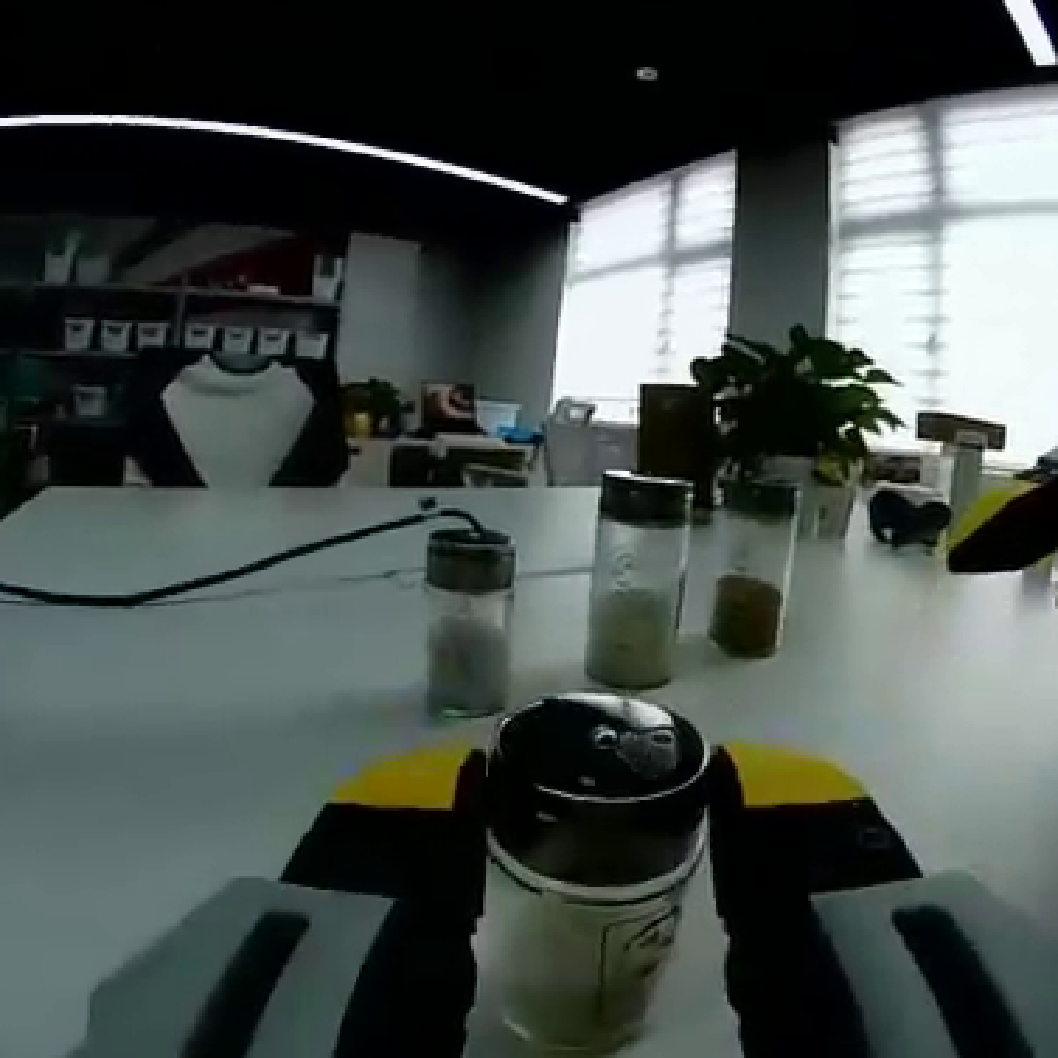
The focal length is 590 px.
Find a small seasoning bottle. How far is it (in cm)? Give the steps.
Position in the image: (467, 565)
Edges: (427, 624), (509, 624)
Span in pixels = 509 - 427 = 82 px
Real span ≈ 4.1 cm
Depth = focal length * real span / span in pixels = 590 * 4.1 / 82 = 29.5 cm
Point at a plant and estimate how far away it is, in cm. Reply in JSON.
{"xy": [804, 399], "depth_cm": 98.4}
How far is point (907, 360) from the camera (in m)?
2.384
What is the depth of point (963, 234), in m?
2.099
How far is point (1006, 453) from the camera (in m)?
2.032
